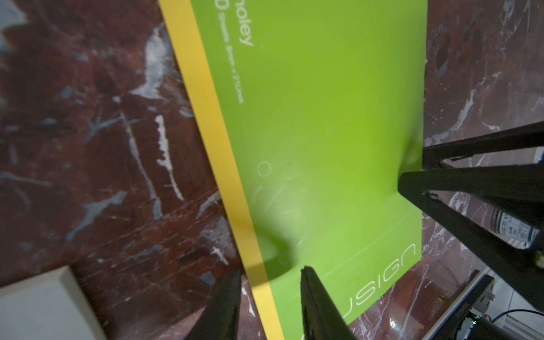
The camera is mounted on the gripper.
(1) How far must the end effector travel sideways and vertically to aim directly at the green notebook?
Solution: Approximately 1.5 centimetres right and 8.4 centimetres up.
(2) So how far away from us is the green notebook in this picture?
Solution: That's 8.7 centimetres.
